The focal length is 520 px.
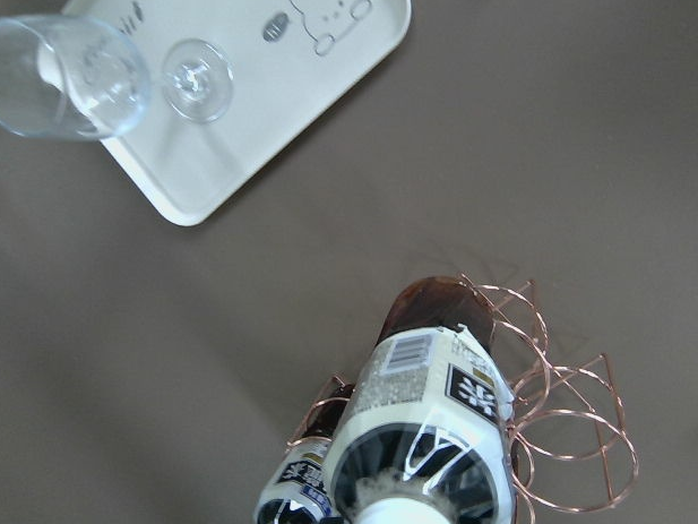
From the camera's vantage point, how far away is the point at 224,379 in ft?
1.845

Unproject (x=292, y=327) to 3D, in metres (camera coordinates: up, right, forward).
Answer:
(-0.065, -0.056, 0.521)

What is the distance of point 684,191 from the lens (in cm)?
39.5

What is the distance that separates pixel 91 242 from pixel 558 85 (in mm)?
467

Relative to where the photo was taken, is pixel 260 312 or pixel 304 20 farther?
pixel 260 312

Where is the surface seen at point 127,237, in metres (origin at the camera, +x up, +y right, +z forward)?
(0.025, -0.225, 0.534)

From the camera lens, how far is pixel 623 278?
1.398 ft

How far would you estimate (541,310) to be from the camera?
1.483 feet

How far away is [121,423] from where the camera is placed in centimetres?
62.2

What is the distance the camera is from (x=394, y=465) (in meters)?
0.157

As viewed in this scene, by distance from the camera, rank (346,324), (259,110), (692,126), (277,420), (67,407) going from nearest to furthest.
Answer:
1. (692,126)
2. (259,110)
3. (346,324)
4. (277,420)
5. (67,407)

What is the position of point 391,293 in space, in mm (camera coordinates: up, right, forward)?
(-29, 40, 482)

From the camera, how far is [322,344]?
51.8cm

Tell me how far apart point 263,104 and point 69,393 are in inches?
16.81

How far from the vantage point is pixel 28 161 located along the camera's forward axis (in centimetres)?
53.3

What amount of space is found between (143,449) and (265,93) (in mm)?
445

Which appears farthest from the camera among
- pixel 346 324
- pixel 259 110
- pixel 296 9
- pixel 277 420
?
pixel 277 420

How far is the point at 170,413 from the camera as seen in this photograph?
0.598 metres

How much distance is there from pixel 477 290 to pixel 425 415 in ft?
1.001

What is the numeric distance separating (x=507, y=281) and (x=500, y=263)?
18 mm

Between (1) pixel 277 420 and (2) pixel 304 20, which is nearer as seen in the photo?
(2) pixel 304 20

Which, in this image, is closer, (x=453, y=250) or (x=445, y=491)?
(x=445, y=491)

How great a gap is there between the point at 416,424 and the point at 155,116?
0.418m
